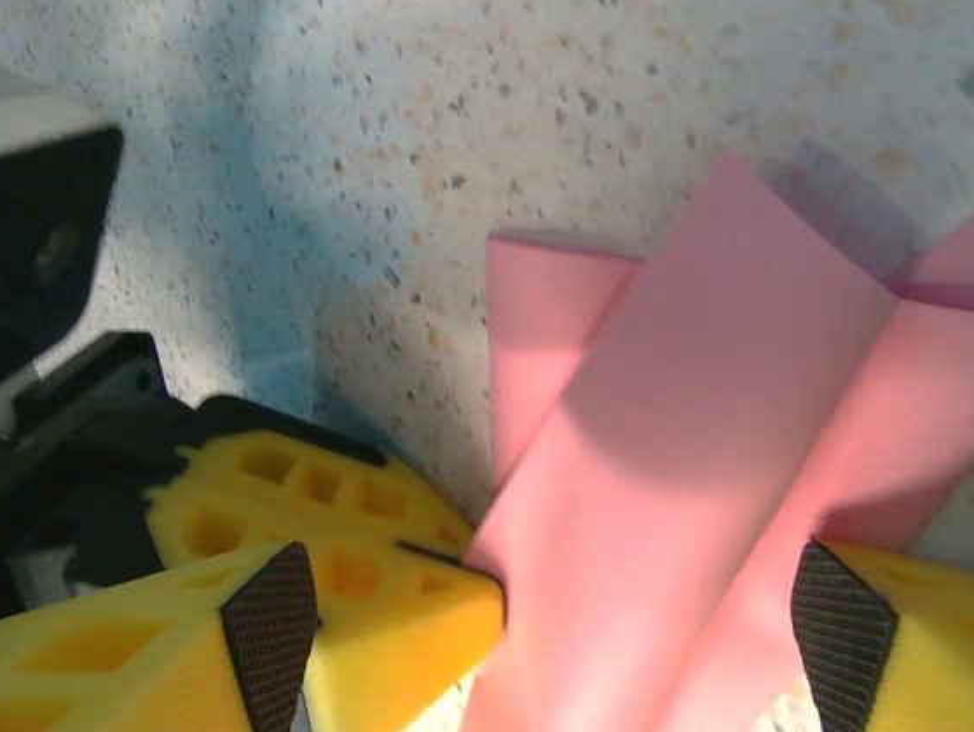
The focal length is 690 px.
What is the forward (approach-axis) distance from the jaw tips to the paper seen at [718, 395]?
1.0cm
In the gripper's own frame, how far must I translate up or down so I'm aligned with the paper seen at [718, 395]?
up 2.3cm
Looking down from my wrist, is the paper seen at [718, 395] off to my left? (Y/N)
N
